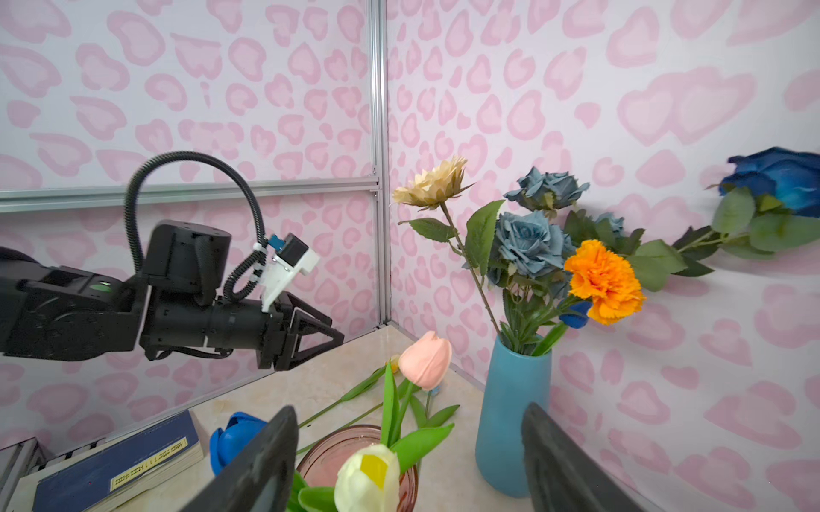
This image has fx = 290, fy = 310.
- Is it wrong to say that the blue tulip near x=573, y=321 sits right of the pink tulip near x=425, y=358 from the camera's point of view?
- No.
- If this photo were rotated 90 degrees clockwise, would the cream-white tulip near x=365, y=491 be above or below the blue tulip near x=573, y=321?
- Above.
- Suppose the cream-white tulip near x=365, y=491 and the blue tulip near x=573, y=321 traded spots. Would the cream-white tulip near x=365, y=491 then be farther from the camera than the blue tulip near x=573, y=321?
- Yes.
